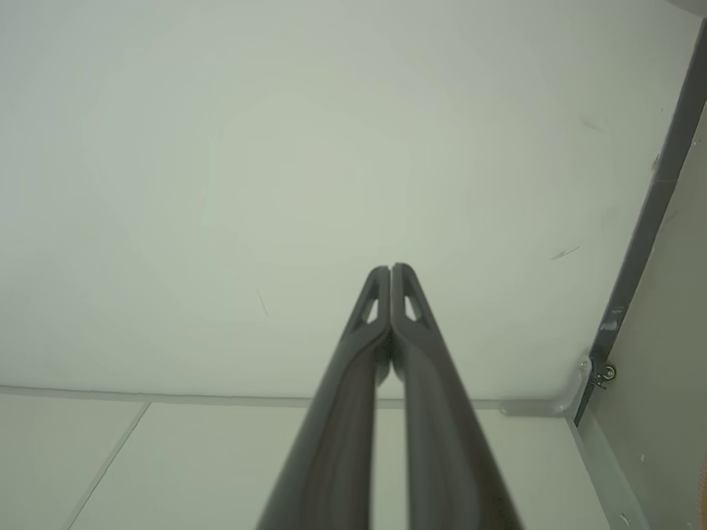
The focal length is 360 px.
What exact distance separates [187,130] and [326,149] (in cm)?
24.8

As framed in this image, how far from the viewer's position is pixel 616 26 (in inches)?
21.28

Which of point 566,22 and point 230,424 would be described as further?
point 230,424

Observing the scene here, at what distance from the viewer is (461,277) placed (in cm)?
77.6

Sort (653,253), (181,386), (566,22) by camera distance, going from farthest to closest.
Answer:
(181,386)
(653,253)
(566,22)

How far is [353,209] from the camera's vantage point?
2.388 ft

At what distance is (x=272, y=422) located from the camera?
0.997m

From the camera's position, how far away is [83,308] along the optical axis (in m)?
0.926

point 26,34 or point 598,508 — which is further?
point 598,508

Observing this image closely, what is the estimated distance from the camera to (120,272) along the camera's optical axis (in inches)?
33.92

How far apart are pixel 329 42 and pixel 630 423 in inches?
37.45

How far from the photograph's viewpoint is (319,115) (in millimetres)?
651

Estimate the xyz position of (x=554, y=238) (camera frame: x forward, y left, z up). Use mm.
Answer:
(712, -395, 54)

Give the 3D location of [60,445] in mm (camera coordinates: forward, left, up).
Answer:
(958, 777, -479)

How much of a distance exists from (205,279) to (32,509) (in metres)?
0.676

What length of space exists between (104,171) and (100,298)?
334mm

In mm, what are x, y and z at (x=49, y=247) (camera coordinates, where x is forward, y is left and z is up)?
(845, 676, 38)

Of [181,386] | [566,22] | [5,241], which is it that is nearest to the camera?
[566,22]

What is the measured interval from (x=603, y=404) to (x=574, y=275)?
362 mm

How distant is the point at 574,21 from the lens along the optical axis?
0.545m

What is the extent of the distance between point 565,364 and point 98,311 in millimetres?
1160

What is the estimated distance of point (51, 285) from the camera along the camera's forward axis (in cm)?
90.2
